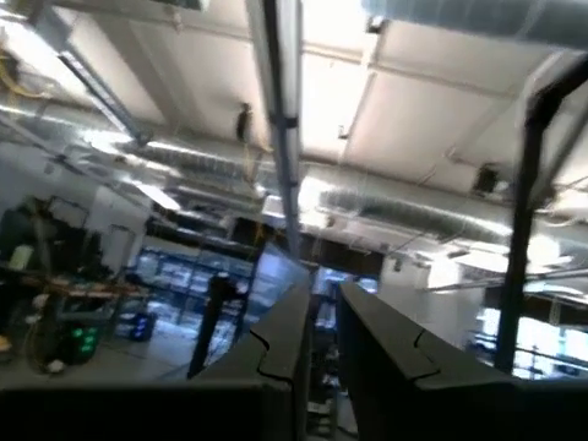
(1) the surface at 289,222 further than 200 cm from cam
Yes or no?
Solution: Yes.
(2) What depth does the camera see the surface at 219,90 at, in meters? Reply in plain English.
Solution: The surface at 219,90 has a depth from the camera of 3.513 m.
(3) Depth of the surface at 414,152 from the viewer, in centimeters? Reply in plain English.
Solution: The camera is separated from the surface at 414,152 by 383.1 cm.
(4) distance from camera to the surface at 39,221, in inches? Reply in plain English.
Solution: From where the picture was taken, the surface at 39,221 is about 167.0 in away.
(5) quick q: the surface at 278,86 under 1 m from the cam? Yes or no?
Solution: No.
